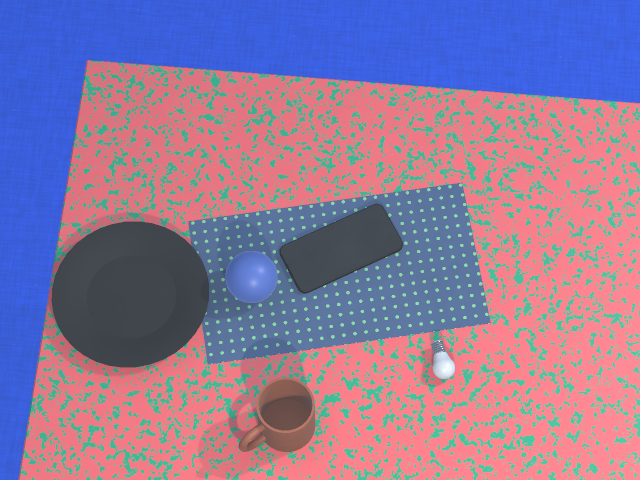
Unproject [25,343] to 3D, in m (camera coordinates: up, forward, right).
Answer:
(-0.175, 3.126, -0.498)

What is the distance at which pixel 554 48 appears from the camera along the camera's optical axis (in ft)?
10.983

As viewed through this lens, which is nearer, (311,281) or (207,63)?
(311,281)

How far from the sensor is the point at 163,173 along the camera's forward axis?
2456mm

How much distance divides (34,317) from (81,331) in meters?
0.811

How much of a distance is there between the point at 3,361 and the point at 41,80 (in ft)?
1.765

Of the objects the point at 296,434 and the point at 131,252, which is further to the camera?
the point at 131,252

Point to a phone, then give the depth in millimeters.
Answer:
[341, 248], 2402 millimeters

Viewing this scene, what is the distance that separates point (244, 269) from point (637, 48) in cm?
127.8

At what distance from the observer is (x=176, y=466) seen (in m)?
2.294

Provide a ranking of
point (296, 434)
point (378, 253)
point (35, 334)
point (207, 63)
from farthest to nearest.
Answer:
point (207, 63) → point (35, 334) → point (378, 253) → point (296, 434)

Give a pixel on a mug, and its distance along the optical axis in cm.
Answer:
(282, 416), 231.5 cm

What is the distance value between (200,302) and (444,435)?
354 mm

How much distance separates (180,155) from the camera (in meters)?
2.467

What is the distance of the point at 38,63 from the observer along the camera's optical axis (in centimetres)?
334.3

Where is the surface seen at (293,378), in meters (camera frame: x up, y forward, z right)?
(-0.169, 2.257, -0.032)

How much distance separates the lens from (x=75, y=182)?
8.045ft

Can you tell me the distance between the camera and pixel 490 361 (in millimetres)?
2347

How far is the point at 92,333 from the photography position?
235.6 cm
